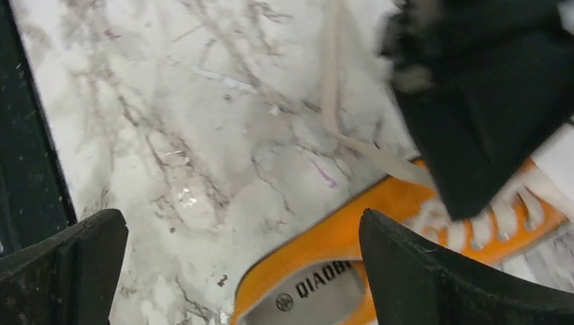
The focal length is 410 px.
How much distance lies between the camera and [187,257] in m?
0.30

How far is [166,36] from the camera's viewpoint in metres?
0.33

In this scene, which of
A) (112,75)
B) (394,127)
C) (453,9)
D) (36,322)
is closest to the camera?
(36,322)

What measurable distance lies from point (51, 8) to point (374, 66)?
27.9cm

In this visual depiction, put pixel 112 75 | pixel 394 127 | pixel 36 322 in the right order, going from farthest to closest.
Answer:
1. pixel 112 75
2. pixel 394 127
3. pixel 36 322

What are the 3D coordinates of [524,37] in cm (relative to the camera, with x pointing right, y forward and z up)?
(7.0, 12.5, 3.7)

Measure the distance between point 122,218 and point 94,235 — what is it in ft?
0.09

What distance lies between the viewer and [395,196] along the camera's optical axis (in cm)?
25.6

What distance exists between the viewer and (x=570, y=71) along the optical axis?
0.460 feet

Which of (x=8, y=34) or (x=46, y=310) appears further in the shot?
(x=8, y=34)

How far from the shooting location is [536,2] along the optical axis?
113 millimetres

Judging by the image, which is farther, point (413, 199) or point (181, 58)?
point (181, 58)

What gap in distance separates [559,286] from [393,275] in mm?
229

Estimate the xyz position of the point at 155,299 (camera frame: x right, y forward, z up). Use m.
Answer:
(-0.098, 0.294, -0.102)

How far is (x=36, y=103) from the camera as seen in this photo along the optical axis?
32.8 centimetres

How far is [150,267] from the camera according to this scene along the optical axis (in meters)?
0.30

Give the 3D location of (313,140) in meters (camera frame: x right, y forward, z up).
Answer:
(0.019, 0.305, 0.016)

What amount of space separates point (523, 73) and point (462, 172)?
4.7 centimetres

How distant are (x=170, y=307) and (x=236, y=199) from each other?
0.09 metres

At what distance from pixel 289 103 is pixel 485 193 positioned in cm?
16.6

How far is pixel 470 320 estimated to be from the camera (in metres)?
0.07

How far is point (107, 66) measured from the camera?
0.33 m

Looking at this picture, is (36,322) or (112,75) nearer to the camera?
(36,322)
